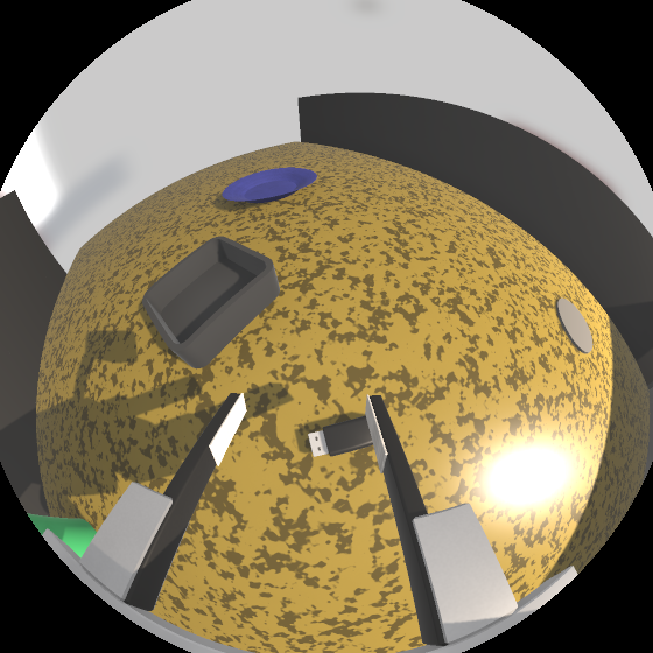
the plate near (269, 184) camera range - 33 centimetres.
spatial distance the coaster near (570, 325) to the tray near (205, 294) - 42 centimetres.
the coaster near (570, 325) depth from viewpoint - 15 centimetres.
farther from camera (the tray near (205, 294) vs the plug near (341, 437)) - The tray.
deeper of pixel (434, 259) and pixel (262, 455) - Pixel (434, 259).
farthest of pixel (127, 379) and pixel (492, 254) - Pixel (492, 254).
